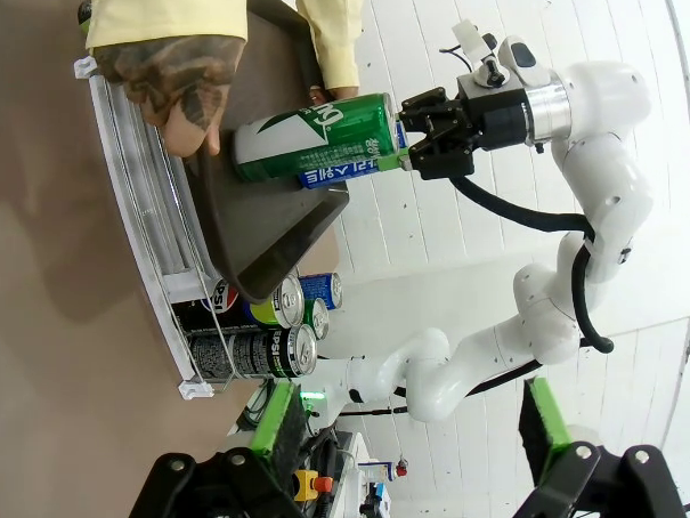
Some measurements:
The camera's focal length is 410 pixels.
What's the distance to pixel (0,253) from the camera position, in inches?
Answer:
9.3
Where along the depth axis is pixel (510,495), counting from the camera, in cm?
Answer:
222.2
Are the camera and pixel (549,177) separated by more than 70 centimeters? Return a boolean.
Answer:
true
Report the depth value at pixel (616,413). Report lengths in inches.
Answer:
76.4
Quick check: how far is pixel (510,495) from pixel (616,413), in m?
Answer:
0.864
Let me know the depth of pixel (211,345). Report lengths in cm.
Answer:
42.0
